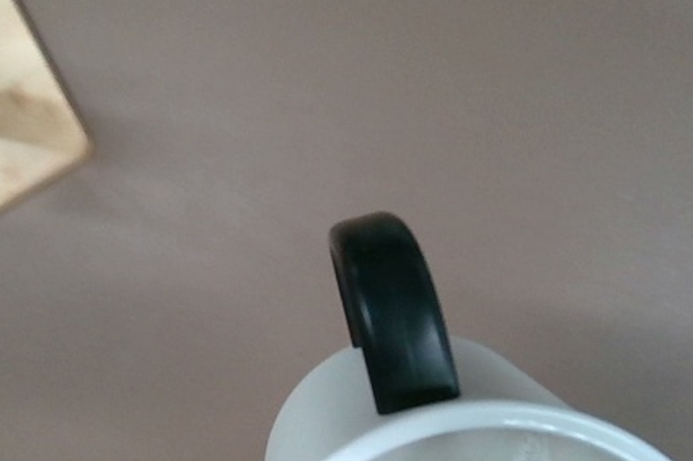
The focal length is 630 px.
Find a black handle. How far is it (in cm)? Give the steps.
Pixel: (392, 310)
Opposite edges: (369, 216), (417, 405)
Size in the image = sqrt((417 - 369)^2 + (405 - 216)^2) = 195 px
Real size: about 3.8 cm
Distance from the camera = focal length * real size / size in the image = 630 * 3.8 / 195 = 12.3 cm
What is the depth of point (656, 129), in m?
0.42
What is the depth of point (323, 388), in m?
0.15
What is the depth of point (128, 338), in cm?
47.2
